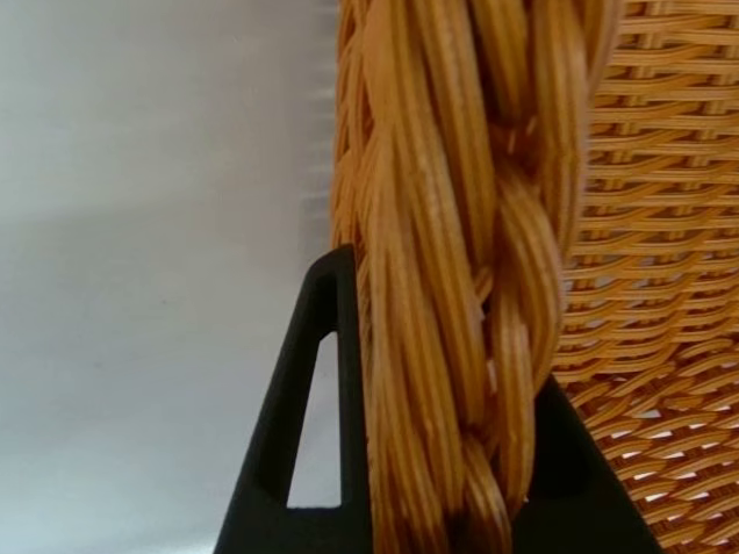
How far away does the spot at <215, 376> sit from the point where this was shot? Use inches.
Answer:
Approximately 7.0 inches.
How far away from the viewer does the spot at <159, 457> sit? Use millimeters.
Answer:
About 184 millimeters from the camera.
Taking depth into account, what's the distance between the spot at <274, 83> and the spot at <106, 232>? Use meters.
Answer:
About 0.045 meters, straight-line.
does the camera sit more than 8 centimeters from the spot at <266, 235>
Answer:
Yes.
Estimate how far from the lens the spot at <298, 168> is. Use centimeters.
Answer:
15.9 centimeters or so.
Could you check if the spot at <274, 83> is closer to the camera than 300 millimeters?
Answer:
Yes.
